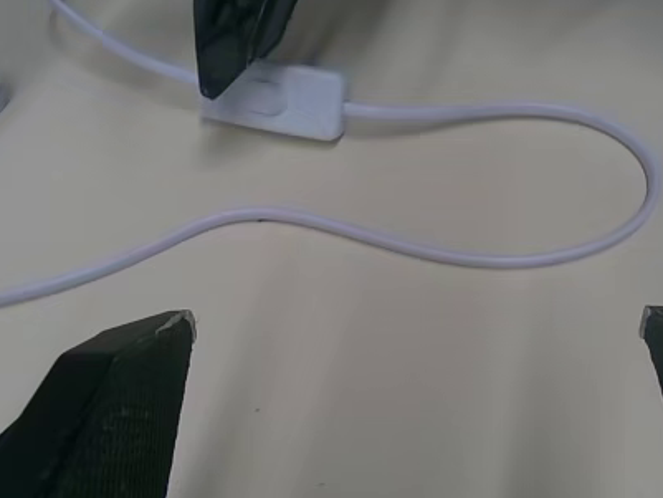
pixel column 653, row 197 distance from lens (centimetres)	21.1
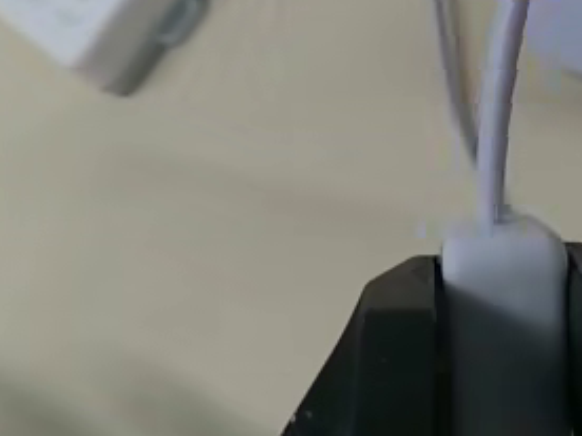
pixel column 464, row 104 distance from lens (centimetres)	22.8
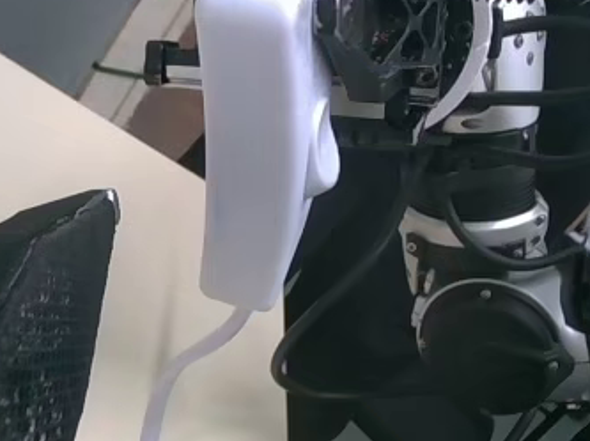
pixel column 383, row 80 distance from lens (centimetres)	12.9
